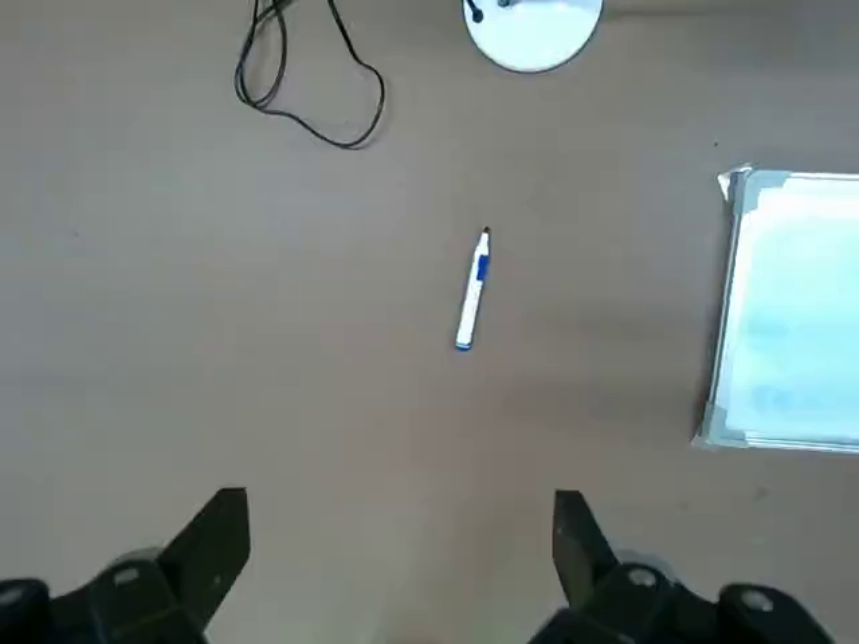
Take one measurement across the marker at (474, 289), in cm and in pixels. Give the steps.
Actual size ≈ 13.8 cm
Endpoints: (461, 350), (488, 227)
Size in the image = √((488 - 461)² + (350 - 227)²) = 126 px
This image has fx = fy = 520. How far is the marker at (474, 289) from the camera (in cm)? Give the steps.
Depth = focal length · actual size / size in the image = 520 · 13.8 / 126 = 57.0 cm
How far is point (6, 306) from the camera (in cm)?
61.5
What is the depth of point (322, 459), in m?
0.616
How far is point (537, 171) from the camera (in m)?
0.556
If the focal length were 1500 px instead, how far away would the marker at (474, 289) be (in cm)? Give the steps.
Depth = focal length · actual size / size in the image = 1500 · 13.8 / 126 = 164.3 cm
